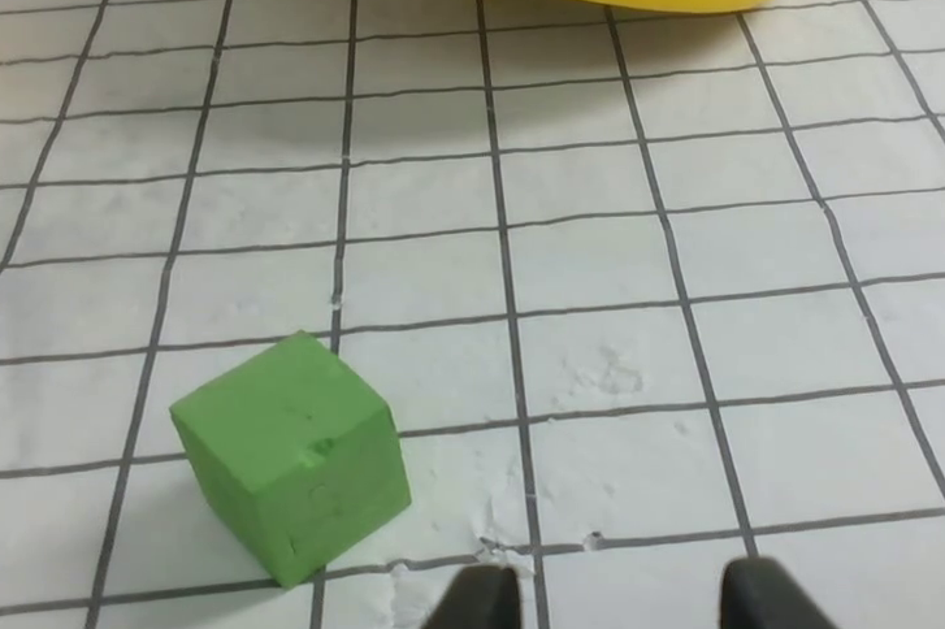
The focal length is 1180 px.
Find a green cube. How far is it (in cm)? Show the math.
Location: (282, 425)
Edges: (238, 368), (359, 541)
Size in the image = sqrt((359 - 238)^2 + (541 - 368)^2) = 211 px
Physical size ≈ 4.6 cm
Depth = focal length * physical size / size in the image = 1180 * 4.6 / 211 = 25.7 cm
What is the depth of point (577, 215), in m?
0.350
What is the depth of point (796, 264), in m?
0.329
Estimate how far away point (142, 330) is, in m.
0.318
